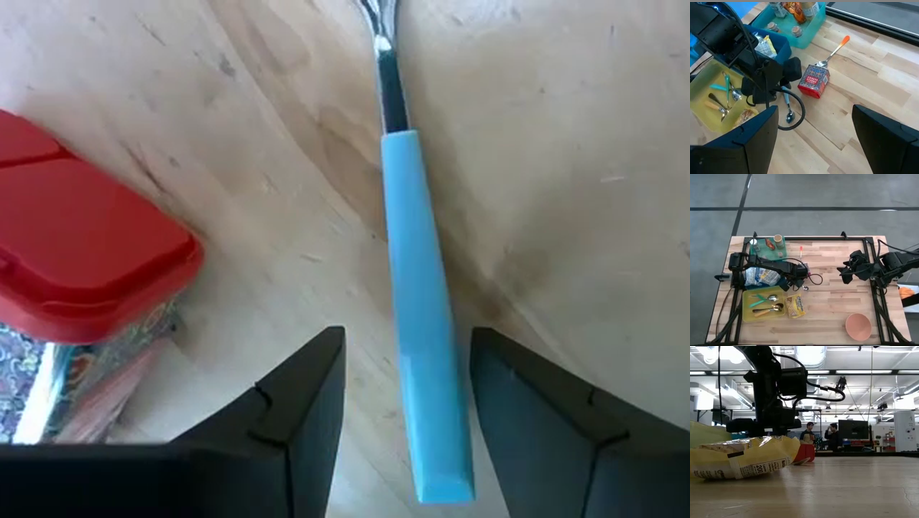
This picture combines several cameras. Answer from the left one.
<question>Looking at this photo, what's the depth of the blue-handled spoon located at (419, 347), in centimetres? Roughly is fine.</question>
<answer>10 centimetres.</answer>
